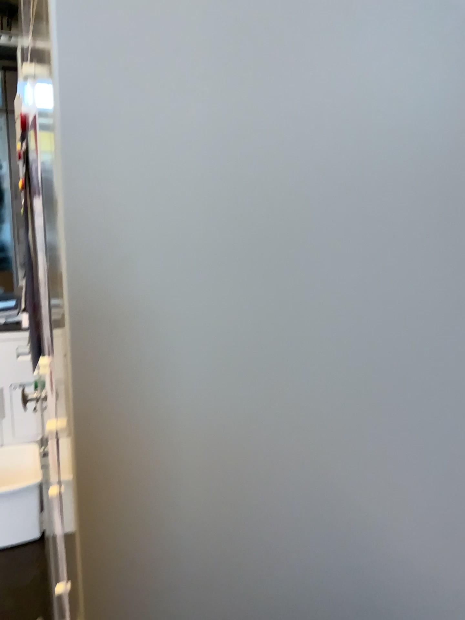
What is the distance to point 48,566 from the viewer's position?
81.3 inches

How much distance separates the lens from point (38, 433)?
2676 mm

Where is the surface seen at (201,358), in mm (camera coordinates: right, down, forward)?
(-17, 30, 281)

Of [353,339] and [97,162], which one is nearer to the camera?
[97,162]

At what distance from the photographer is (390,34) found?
0.28 metres

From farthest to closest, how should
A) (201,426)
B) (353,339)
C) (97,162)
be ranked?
(353,339)
(201,426)
(97,162)

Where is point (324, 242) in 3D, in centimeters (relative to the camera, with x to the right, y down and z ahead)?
(5, -3, 29)

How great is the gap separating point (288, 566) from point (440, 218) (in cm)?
24

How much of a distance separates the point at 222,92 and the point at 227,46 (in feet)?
0.07

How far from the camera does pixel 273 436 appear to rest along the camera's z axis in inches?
12.2

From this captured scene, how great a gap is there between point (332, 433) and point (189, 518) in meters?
0.10

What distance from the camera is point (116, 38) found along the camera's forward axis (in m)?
0.24

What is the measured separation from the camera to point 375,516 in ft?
1.16

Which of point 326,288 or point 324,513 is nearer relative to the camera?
point 326,288

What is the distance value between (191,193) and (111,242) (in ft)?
0.15

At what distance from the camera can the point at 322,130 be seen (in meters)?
0.28

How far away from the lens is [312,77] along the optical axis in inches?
10.7

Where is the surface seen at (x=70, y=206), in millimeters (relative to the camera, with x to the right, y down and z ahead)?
(-77, -46, 245)

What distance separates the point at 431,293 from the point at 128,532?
231 mm

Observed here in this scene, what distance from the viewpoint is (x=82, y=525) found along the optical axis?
281 mm

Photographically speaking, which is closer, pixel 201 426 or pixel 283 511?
pixel 201 426

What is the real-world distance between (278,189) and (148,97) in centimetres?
8

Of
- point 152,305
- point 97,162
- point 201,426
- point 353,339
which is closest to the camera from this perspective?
point 97,162
